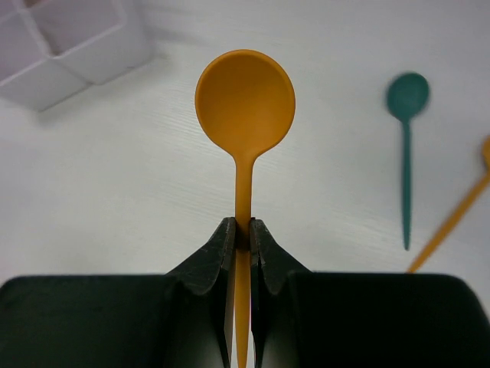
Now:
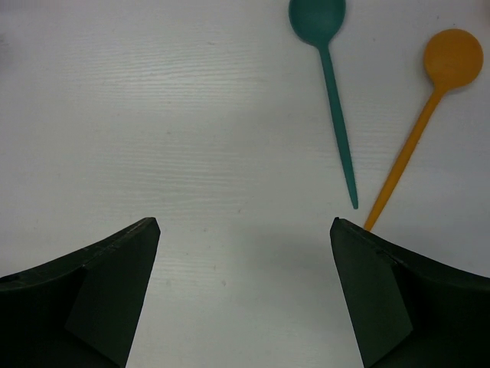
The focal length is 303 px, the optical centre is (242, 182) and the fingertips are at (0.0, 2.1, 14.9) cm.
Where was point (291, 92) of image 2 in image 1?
[374, 148]
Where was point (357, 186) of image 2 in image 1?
[410, 233]
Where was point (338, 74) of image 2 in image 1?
[412, 144]
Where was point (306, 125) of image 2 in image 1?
[380, 175]
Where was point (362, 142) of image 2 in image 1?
[421, 202]
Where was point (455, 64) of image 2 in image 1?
out of view
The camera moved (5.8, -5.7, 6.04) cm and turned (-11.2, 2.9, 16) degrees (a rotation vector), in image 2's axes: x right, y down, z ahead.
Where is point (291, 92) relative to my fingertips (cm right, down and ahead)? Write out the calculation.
Match in image 1: (374, 148)
Lens distortion: small
Without the rotation = (374, 148) rotated by (11.2, -2.9, -16) degrees = (340, 53)
Shift in x = 340 - 291 = 49 px
Pixels from centre = 340 - 242 = 98 px
Depth = (focal length · move right - pixels from centre · move ahead) / shift = (303 · 5.8 - 98 · 6.04) / 49 = (1757.4 - 591.92) / 49 = 1165.48 / 49 = 23.8 cm
Right of the camera = (x - centre x) · depth / focal length = (291 - 242) · 23.8 / 303 = 3.8 cm
Down from the camera = (y - centre y) · depth / focal length = (92 - 182) · 23.8 / 303 = -7.1 cm
Offset = (right, down, depth) - fingertips = (3.8, -7.1, 23.8) - (0.0, 2.1, 14.9) = (3.8, -9.2, 8.9) cm
Between the fingers? no
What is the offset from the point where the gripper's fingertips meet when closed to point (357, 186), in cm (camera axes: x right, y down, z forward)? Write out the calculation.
Match in image 1: (410, 233)
Lens distortion: small
Without the rotation = (410, 233) rotated by (11.2, -2.9, -16) degrees = (390, 129)
Shift in y = 129 - 186 = -57 px
Pixels from centre = 129 - 182 = -53 px
Depth = (focal length · move down - pixels from centre · move ahead) / shift = (303 · (-5.7) - (-53) · 6.04) / (-57) = (-1727.1 - (-320.12)) / (-57) = -1406.98 / (-57) = 24.7 cm
Right of the camera = (x - centre x) · depth / focal length = (357 - 242) · 24.7 / 303 = 9.4 cm
Down from the camera = (y - centre y) · depth / focal length = (186 - 182) · 24.7 / 303 = 0.3 cm
Offset = (right, down, depth) - fingertips = (9.4, 0.3, 24.7) - (0.0, 2.1, 14.9) = (9.4, -1.8, 9.8) cm
Between the fingers? no
